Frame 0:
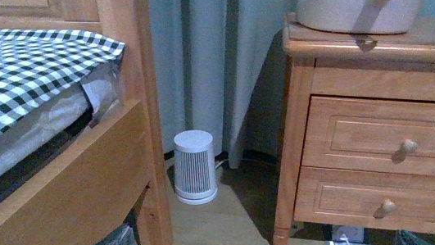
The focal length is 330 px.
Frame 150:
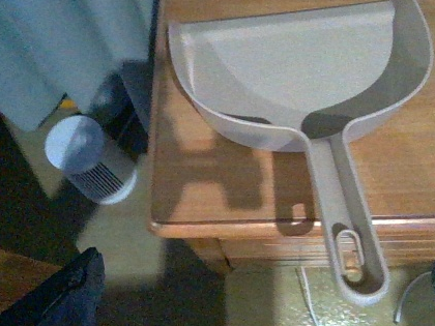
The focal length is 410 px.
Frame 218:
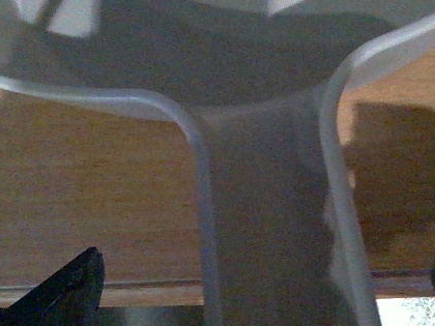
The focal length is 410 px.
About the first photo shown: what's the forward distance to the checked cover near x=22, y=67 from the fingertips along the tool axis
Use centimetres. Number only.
30.1
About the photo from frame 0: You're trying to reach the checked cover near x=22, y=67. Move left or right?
left
